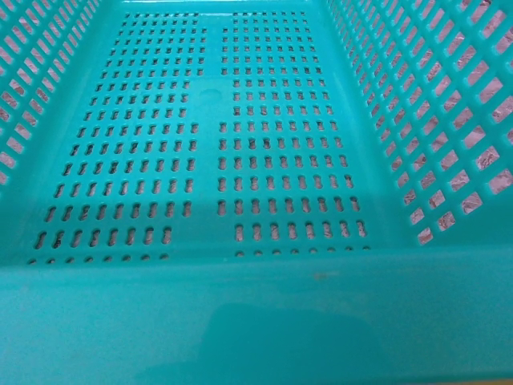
**Question:** Is the green basket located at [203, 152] still farther away than 70 mm along the line the tool tip is pointing?
a. Yes
b. No
**Answer:** a. Yes

**Question:** From the wrist cam's point of view, where is the green basket relative to the gripper's aim, horizontally and vertically?
a. left: 39 mm, up: 2 mm
b. right: 39 mm, up: 2 mm
**Answer:** a. left: 39 mm, up: 2 mm

